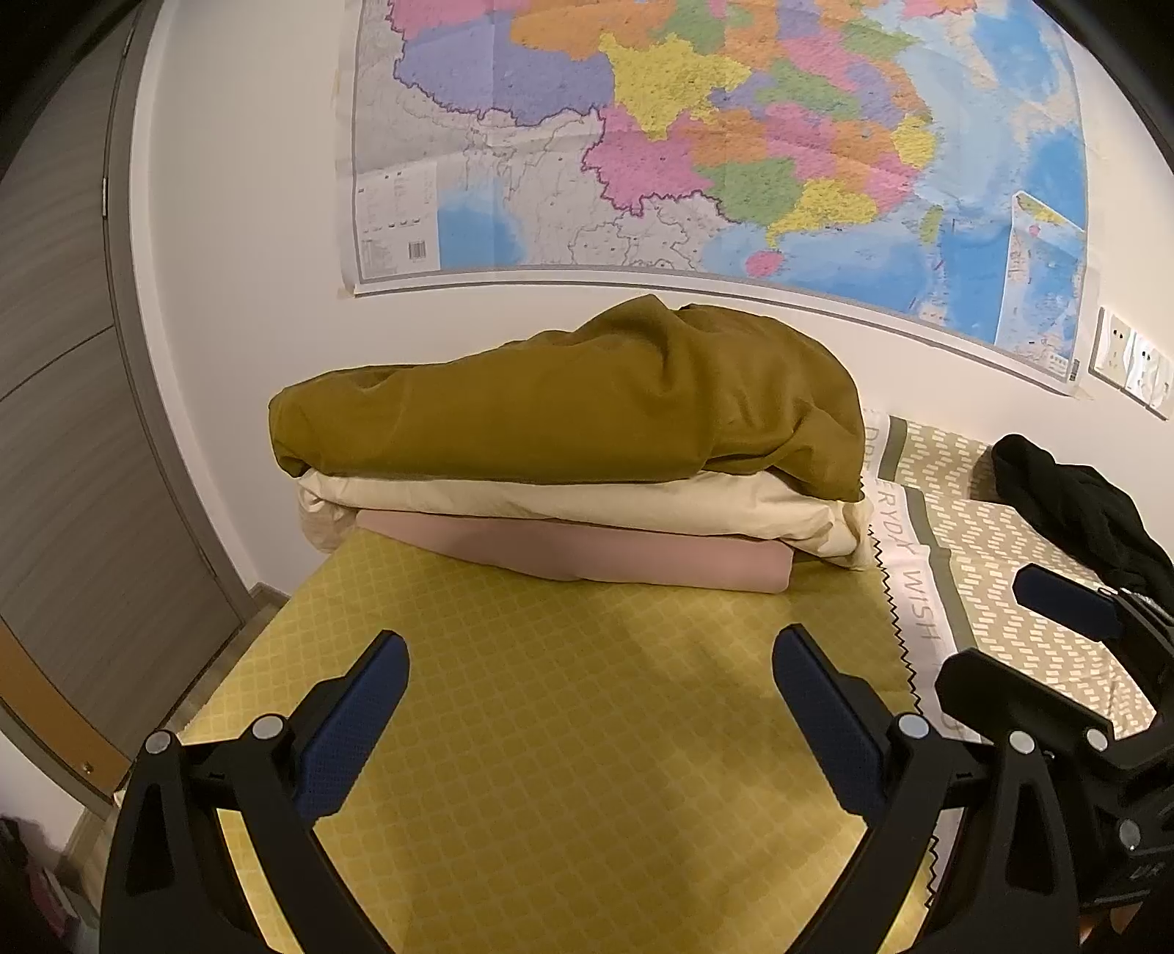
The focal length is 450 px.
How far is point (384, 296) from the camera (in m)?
0.494
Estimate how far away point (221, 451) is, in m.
0.811
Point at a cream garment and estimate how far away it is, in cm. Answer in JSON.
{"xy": [588, 503], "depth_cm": 25.0}
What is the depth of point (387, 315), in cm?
51.0
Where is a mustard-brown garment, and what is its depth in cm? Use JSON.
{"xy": [573, 404], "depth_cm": 23.9}
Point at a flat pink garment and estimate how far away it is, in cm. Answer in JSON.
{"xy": [610, 558], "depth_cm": 26.3}
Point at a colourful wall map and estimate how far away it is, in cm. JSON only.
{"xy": [698, 133], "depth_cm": 30.7}
